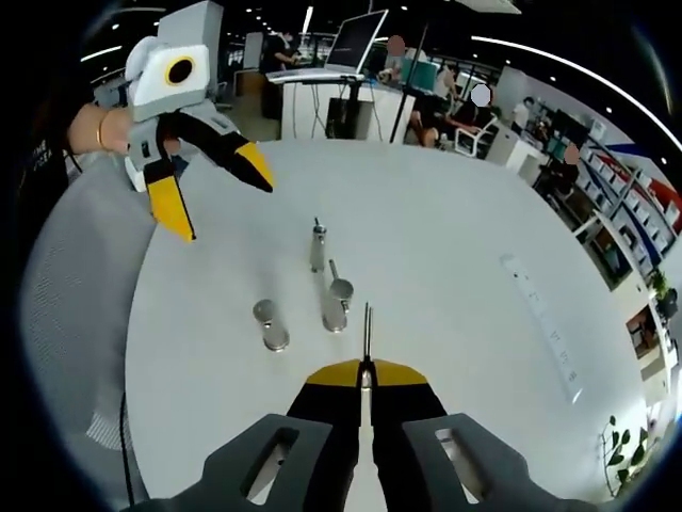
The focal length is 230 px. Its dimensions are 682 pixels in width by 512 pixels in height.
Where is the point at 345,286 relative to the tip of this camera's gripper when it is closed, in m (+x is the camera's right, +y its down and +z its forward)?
(-0.012, -0.041, 0.054)

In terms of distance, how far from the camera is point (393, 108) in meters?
1.675

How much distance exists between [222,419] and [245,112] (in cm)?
404.4

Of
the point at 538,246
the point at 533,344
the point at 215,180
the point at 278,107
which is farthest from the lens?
the point at 278,107

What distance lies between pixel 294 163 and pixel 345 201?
158mm

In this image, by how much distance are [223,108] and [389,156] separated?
421.3cm

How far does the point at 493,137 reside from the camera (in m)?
2.579

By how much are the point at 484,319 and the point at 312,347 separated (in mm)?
220

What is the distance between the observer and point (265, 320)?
0.149m

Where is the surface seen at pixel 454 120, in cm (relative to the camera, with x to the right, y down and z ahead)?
(102.4, -144.5, 184.3)

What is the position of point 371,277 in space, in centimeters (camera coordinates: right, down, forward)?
(1.9, 2.2, 27.2)

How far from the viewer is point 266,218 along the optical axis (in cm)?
30.7

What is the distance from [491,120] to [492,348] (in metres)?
2.496

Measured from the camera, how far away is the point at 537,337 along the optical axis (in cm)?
25.0

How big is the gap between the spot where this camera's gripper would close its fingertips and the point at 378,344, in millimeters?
99

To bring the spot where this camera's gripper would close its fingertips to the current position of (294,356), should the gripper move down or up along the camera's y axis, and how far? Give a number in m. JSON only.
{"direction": "down", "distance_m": 0.031}

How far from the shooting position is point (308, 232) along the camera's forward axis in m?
0.303

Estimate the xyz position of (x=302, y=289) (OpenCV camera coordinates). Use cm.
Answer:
(-5.9, 3.3, 24.5)

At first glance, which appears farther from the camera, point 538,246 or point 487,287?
point 538,246

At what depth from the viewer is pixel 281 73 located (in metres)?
0.478

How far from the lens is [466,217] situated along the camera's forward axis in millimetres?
406

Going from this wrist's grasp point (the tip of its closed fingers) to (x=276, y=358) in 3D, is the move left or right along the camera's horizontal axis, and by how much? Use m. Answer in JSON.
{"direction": "left", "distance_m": 0.079}

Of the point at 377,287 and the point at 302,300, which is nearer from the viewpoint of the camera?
the point at 302,300

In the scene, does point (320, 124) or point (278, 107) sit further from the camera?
point (278, 107)

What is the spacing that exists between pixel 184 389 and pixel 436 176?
1.978ft

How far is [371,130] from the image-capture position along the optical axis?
6.188ft

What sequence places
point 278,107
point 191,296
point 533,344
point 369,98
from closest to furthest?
point 191,296 < point 533,344 < point 369,98 < point 278,107
